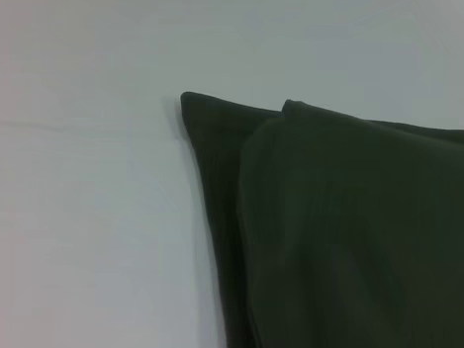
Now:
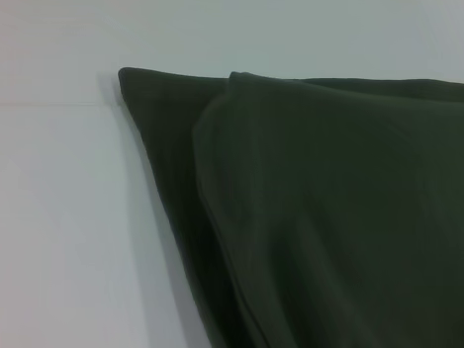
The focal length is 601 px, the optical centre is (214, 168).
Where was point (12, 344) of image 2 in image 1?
[58, 343]
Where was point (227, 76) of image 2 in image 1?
[276, 112]
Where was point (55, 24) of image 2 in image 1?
[117, 53]
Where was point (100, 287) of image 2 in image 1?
[145, 297]
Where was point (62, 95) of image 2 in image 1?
[119, 116]
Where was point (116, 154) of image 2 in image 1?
[166, 175]
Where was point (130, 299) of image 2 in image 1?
[173, 312]
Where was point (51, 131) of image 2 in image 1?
[107, 149]
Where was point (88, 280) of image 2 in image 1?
[134, 289]
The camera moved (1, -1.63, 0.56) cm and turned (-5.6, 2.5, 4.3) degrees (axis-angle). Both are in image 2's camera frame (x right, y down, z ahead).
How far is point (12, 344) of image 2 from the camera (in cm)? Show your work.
Same point in image 1: (58, 343)
Lens distortion: small
Corrected for the turn = (58, 343) rotated by (5.6, -2.5, -4.3) degrees = (45, 294)
Shift in y = 294 - 344 = -50 px
Pixels from centre = 294 - 168 = 126 px
Depth = (focal length * move down - pixels from centre * move ahead) / shift = (601 * (-1.63) - 126 * 0.56) / (-50) = (-979.63 - 70.56) / (-50) = -1050.19 / (-50) = 21.0 cm
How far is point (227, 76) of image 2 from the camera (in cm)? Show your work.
Same point in image 1: (276, 112)
Lens distortion: small
Corrected for the turn = (276, 112) rotated by (5.6, -2.5, -4.3) degrees = (244, 49)
Shift in y = 49 - 76 = -27 px
Pixels from centre = 49 - 168 = -119 px
Depth = (focal length * move down - pixels from centre * move ahead) / shift = (601 * (-1.63) - (-119) * 0.56) / (-27) = (-979.63 - (-66.64)) / (-27) = -912.99 / (-27) = 33.8 cm
